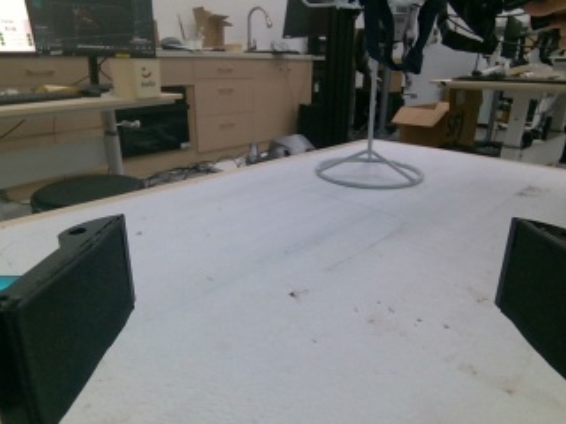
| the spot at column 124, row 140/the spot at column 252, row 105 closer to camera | the spot at column 124, row 140 |
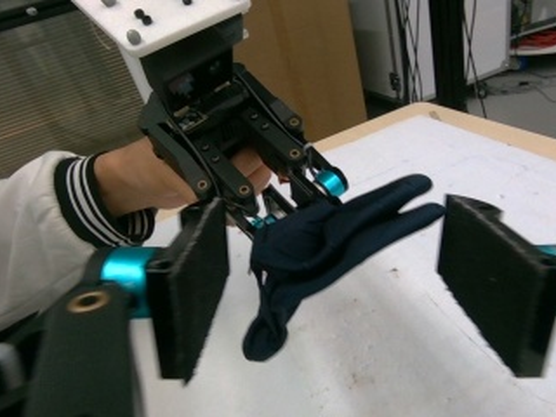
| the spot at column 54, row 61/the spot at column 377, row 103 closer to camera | the spot at column 54, row 61 |
